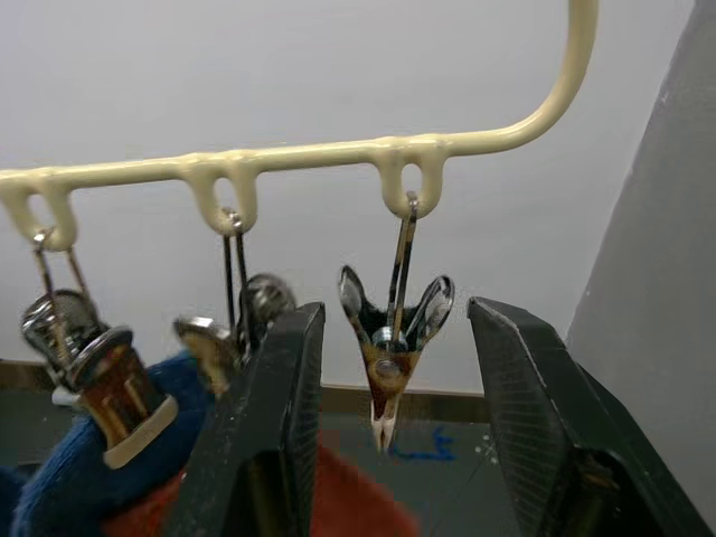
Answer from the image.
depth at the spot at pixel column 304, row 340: 8 cm
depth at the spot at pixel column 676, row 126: 62 cm
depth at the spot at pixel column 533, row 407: 7 cm
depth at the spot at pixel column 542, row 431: 7 cm
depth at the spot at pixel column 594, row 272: 79 cm
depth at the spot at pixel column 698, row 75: 59 cm
